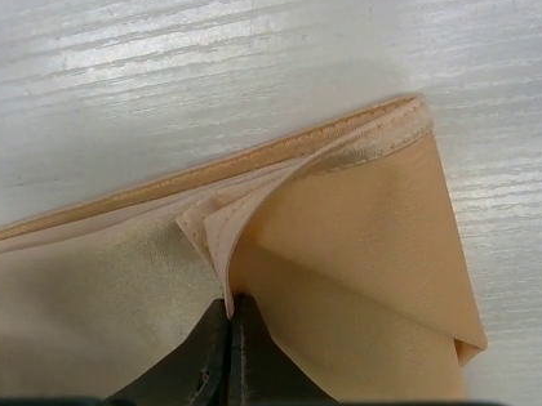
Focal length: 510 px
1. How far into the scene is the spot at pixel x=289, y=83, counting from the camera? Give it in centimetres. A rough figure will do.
13
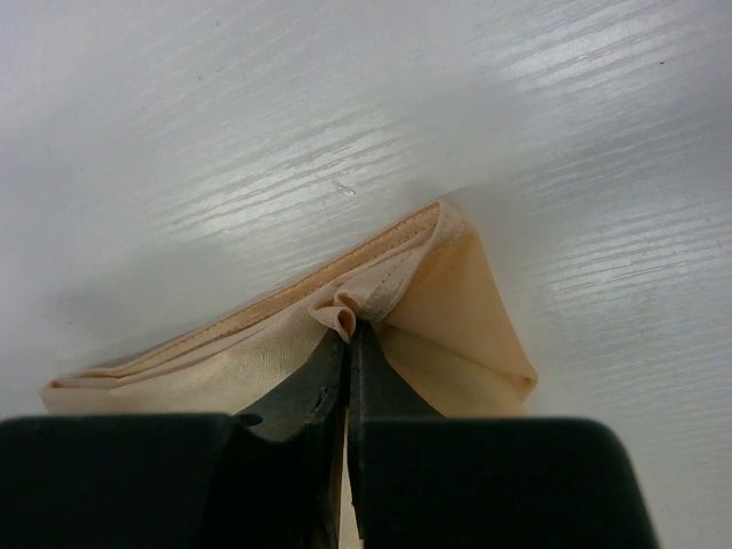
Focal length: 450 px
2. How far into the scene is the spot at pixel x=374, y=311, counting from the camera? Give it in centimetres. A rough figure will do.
14
